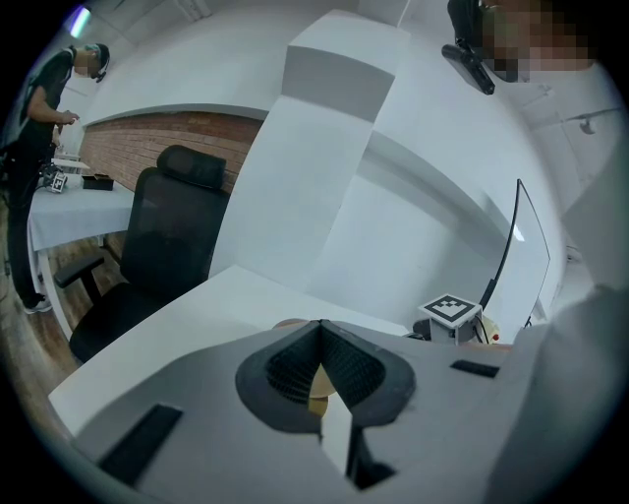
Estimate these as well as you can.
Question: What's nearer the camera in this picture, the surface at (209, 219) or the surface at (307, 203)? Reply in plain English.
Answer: The surface at (307, 203) is closer to the camera.

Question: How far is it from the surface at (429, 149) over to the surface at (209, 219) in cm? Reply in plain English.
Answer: Straight line: 103.5 cm.

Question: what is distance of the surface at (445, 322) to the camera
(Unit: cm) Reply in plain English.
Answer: Approximately 12.2 cm.

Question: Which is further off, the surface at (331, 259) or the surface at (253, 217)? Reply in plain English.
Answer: My answer is the surface at (331, 259).

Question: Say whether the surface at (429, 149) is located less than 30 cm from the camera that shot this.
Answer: no

